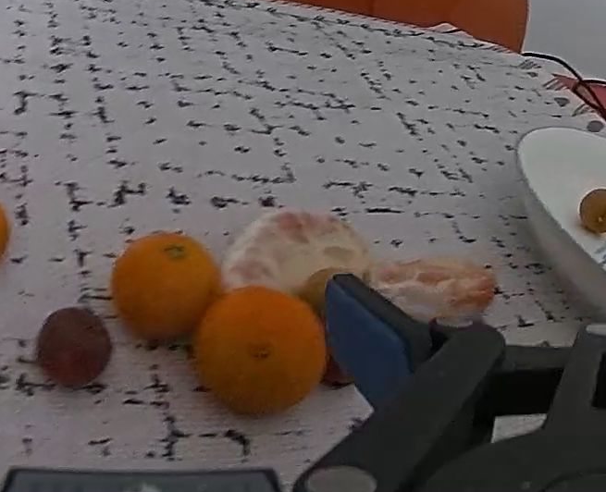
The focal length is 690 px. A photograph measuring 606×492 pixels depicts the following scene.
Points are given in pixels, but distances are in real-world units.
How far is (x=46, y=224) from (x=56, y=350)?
0.259ft

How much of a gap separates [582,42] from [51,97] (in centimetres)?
113.1

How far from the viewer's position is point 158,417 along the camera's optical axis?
214 millimetres

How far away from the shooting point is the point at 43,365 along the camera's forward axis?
0.203m

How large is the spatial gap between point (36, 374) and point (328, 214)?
14.9cm

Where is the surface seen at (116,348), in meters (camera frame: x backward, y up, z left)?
(-0.229, -0.036, 0.063)

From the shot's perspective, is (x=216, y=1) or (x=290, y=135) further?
(x=216, y=1)

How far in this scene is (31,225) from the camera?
0.850 feet

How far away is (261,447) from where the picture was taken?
0.219 m

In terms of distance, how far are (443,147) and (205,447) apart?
288mm

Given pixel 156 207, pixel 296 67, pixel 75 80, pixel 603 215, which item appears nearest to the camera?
pixel 156 207

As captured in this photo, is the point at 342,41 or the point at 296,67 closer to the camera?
the point at 296,67

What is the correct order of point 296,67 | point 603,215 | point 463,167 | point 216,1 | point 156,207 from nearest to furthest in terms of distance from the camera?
point 156,207 → point 603,215 → point 463,167 → point 296,67 → point 216,1

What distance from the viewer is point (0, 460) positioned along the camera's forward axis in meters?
0.179

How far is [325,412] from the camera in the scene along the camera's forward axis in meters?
0.240

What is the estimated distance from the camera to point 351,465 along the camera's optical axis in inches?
2.80

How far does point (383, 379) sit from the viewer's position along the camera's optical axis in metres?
0.122

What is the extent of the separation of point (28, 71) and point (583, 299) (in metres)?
0.324

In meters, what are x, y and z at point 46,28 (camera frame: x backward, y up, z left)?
(-0.401, 0.138, 0.162)

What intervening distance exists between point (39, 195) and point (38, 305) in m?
0.060

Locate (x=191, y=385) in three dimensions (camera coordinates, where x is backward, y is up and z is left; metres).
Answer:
(-0.229, -0.048, 0.036)

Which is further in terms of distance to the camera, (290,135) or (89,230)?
(290,135)

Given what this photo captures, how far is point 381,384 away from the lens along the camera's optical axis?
12.3 cm
